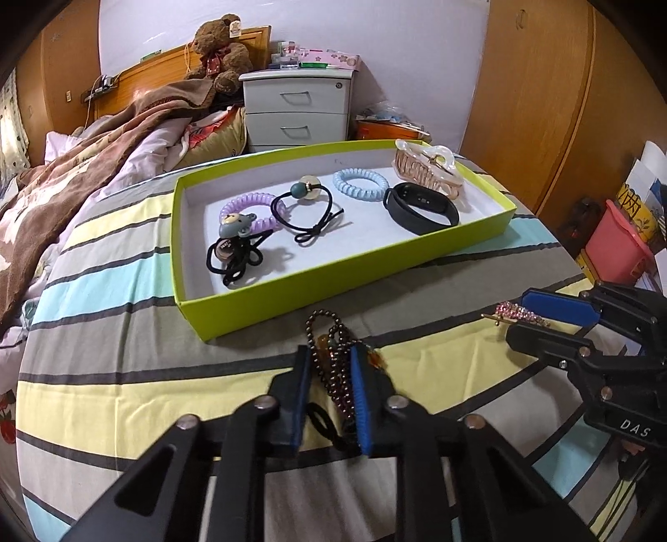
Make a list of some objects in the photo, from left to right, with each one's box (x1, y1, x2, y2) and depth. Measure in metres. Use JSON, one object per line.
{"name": "black hair tie", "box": [206, 230, 273, 287], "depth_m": 0.147}
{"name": "purple spiral hair tie", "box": [219, 193, 287, 235], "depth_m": 0.194}
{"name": "white drawer cabinet", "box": [240, 69, 354, 152], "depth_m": 0.751}
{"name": "black hair tie", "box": [270, 182, 344, 244], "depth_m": 0.197}
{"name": "black hair tie", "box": [305, 402, 359, 455], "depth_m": 0.108}
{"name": "blue spiral hair tie", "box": [333, 168, 389, 201], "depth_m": 0.224}
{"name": "black smart wristband", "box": [383, 182, 459, 235], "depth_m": 0.190}
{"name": "beige hair claw clip", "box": [393, 139, 465, 200], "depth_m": 0.205}
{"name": "pink beaded hair clip", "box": [481, 301, 550, 327], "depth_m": 0.122}

